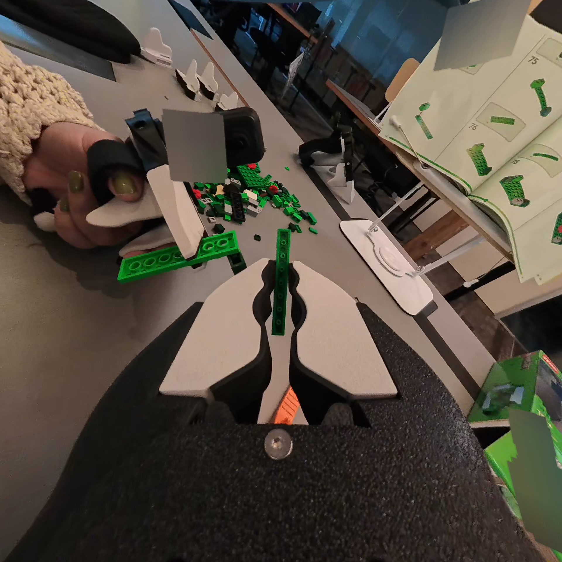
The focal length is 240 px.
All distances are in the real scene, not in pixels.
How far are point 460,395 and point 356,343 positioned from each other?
15.87 inches

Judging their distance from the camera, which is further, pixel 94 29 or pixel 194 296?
pixel 94 29

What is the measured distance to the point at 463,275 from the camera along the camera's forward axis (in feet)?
10.523

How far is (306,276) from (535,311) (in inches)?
159.16

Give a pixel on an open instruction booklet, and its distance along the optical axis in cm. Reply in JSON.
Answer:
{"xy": [486, 127], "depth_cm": 31.4}

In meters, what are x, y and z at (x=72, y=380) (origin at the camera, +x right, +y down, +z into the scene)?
(-0.132, 0.063, 0.149)

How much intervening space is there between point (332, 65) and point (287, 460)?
5817mm

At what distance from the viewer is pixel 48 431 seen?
0.132m

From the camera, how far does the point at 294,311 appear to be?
10.1 centimetres

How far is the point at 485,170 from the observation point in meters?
0.324

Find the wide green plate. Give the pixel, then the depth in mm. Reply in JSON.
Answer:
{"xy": [178, 257], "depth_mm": 127}

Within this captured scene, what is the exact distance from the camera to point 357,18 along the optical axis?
12.407 feet

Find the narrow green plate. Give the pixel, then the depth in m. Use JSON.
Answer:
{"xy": [281, 282], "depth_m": 0.138}

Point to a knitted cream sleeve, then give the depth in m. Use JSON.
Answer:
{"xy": [27, 100], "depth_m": 0.162}

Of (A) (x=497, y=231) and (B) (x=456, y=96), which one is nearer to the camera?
(B) (x=456, y=96)

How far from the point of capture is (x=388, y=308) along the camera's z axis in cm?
39.3

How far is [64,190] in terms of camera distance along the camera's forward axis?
0.174 metres

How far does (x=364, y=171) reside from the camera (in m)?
3.619

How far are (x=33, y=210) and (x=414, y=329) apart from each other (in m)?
0.483

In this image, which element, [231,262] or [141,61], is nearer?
[231,262]

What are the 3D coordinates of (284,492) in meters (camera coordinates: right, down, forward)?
(0.001, 0.038, 0.043)
